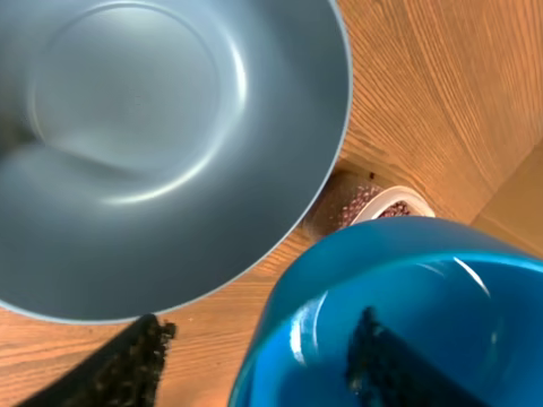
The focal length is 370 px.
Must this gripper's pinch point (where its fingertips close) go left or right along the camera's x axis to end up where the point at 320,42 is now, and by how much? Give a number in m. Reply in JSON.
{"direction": "right", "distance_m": 0.024}

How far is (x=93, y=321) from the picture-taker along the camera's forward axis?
160 mm

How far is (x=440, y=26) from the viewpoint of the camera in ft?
1.151

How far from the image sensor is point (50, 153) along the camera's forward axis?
168 mm

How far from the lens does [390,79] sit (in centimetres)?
35.4

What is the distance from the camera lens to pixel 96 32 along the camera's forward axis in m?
0.151

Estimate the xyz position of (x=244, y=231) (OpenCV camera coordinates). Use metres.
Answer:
(-0.015, 0.016, 0.213)

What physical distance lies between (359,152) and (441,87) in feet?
0.419

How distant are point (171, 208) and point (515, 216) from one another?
30.84 inches

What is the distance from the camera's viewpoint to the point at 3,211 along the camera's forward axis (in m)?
0.147

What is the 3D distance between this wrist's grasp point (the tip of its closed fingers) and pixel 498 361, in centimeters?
6.8

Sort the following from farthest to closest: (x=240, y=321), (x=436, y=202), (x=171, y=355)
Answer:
(x=436, y=202) > (x=240, y=321) > (x=171, y=355)

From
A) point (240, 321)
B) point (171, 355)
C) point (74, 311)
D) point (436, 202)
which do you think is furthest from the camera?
point (436, 202)

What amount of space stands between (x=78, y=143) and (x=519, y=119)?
27.16 inches

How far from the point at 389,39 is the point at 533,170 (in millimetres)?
626

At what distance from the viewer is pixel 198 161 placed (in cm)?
21.9

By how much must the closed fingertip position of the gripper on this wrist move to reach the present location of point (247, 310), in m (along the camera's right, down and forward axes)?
(-0.027, 0.096, 0.350)

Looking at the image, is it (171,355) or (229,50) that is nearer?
(229,50)

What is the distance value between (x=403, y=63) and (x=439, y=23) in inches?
2.00

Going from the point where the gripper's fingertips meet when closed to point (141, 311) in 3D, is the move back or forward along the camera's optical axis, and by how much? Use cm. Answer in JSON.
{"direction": "forward", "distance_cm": 8.2}

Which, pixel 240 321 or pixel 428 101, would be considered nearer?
pixel 428 101

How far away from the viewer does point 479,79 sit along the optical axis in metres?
0.456

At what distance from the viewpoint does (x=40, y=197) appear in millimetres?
167

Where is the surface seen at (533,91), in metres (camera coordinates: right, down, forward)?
(0.414, -0.178, 0.584)

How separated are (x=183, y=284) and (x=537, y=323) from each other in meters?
0.155

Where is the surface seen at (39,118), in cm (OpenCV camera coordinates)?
(-10.2, -3.7, 15.8)
